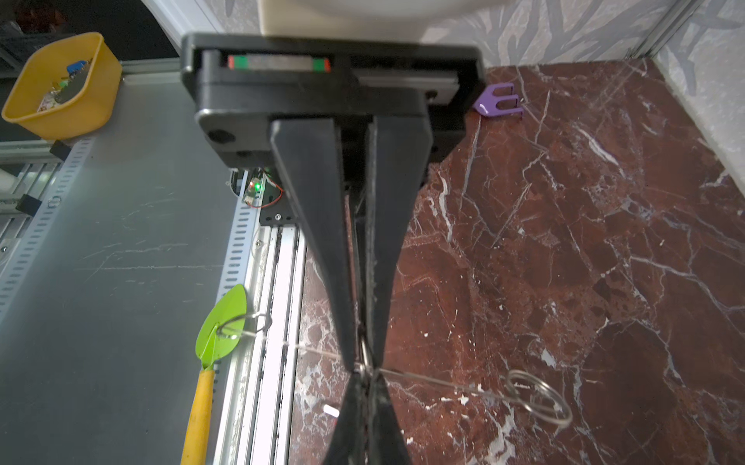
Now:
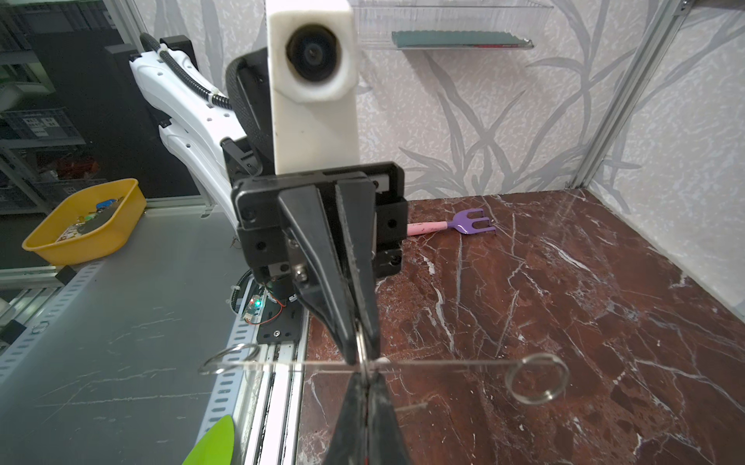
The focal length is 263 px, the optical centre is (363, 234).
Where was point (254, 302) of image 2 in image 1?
[254, 186]
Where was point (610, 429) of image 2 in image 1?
[582, 313]
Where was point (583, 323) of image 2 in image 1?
[590, 220]
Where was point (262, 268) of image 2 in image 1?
moved
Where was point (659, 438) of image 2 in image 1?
[625, 322]
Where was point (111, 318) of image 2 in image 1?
[117, 196]
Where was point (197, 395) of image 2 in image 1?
[211, 266]
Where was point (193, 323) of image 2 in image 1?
[197, 203]
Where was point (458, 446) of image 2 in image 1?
[441, 317]
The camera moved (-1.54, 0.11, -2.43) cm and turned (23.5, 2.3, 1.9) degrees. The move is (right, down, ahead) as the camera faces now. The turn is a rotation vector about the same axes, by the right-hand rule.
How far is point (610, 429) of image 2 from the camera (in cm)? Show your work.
In image 1: (582, 313)
Lens distortion: small, but non-square pixels can throw off triangulation
Estimated depth ≈ 33.1 cm
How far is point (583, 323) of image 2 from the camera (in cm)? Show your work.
In image 1: (590, 220)
Lens distortion: small
Without the rotation = (590, 220) rotated by (-23.5, -2.3, -1.9) degrees = (586, 323)
Shift in x = 586 - 583 = 3 px, too small to triangulate
Estimated depth ≈ 43.3 cm
